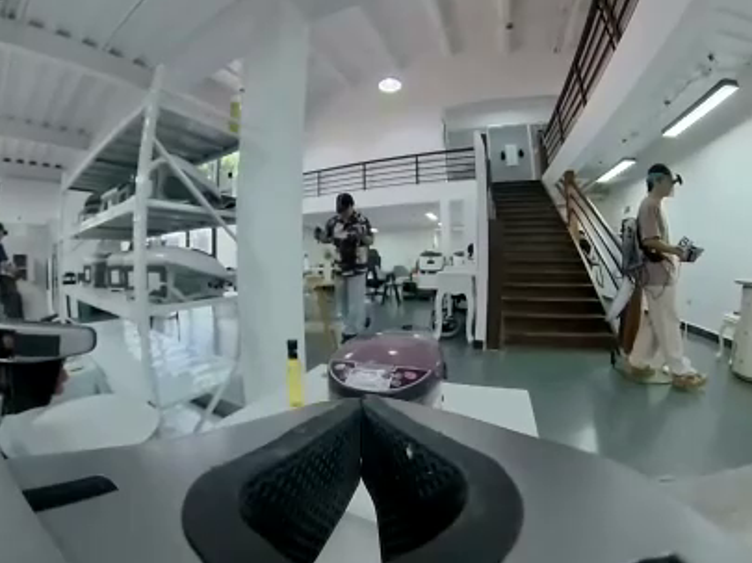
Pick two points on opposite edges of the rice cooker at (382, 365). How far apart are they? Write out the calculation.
Physical size ≈ 25.4 cm
Edge pixels: (327, 365), (444, 365)
Size in pixels = 444 - 327 = 117 px
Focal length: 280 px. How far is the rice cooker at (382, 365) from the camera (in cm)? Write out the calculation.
Depth = focal length · physical size / size in pixels = 280 · 25.4 / 117 = 60.8 cm
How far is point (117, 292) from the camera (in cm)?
132.8
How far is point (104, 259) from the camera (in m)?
1.501
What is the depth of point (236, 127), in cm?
133.6
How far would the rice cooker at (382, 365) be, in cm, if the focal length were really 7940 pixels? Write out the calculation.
Depth = focal length · physical size / size in pixels = 7940 · 25.4 / 117 = 1723.7 cm
